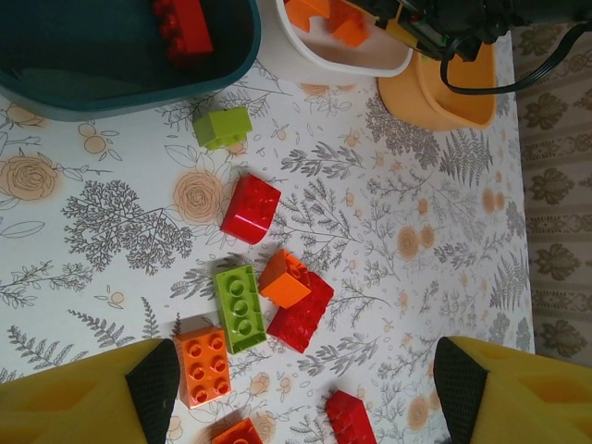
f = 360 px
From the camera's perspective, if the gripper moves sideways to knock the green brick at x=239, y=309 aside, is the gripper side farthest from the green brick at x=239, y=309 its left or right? right
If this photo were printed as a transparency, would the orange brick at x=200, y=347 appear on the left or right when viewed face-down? right
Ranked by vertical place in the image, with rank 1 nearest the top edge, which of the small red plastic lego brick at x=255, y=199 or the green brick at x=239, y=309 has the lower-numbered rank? the small red plastic lego brick
